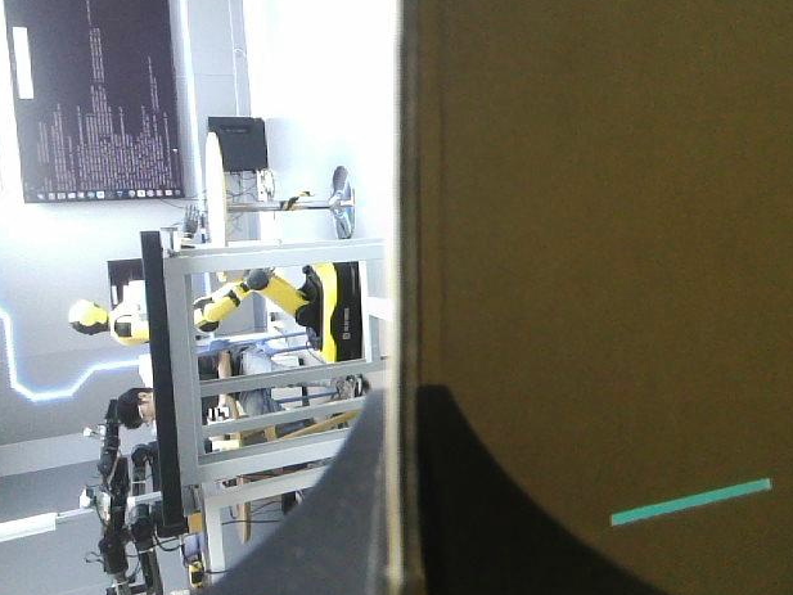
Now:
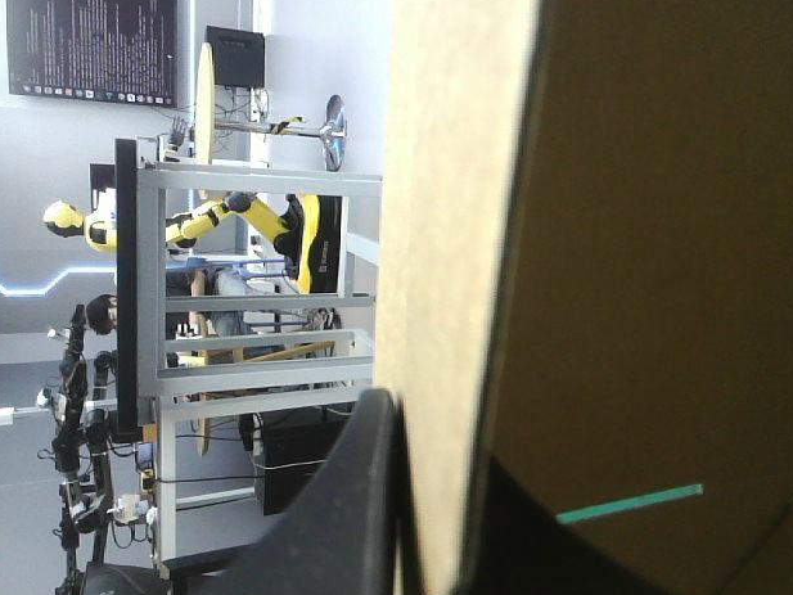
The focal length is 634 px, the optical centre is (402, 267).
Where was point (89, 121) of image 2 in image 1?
[102, 220]
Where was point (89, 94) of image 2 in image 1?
[100, 195]
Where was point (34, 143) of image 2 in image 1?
[51, 248]
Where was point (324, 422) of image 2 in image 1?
hidden
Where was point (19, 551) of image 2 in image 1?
out of view
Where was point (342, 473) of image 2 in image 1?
on the gripper
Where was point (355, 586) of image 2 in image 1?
on the gripper
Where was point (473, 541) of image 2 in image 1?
on the gripper
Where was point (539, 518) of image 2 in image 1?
on the gripper
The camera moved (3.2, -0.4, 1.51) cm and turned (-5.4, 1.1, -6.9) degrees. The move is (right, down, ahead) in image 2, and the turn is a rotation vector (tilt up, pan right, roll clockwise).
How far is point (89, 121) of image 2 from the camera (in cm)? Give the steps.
Match in image 1: (102, 220)
Lens distortion: small
With the camera's turn undone = (102, 220) rotated by (5.4, -1.1, 6.9) degrees = (94, 121)
Disparity in x = 94 − 89 = 5 px, too small to triangulate
Depth by eye ≈ 441.2 cm
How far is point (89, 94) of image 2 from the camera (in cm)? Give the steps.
Match in image 1: (100, 195)
Lens distortion: small
With the camera's turn undone = (100, 195) rotated by (5.4, -1.1, 6.9) degrees = (94, 95)
Disparity in x = 94 − 89 = 5 px, too small to triangulate
Depth by eye ≈ 437.1 cm
